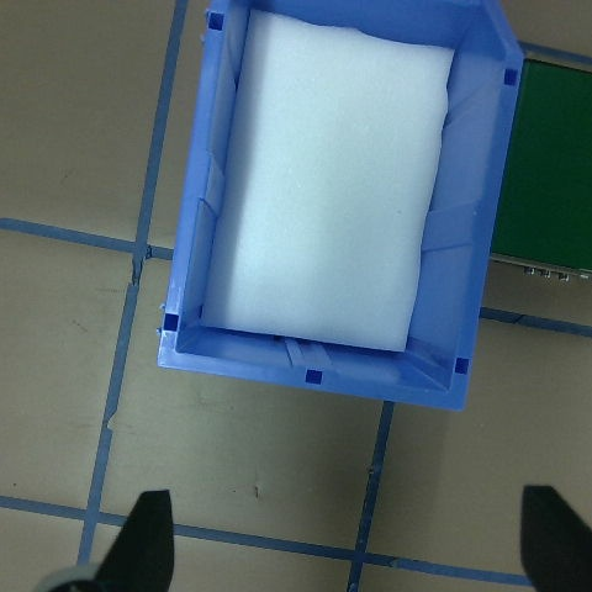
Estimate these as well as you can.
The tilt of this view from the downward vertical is 3°.
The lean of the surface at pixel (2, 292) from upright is 90°.
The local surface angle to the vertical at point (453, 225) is 4°.
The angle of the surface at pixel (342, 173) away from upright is 89°.
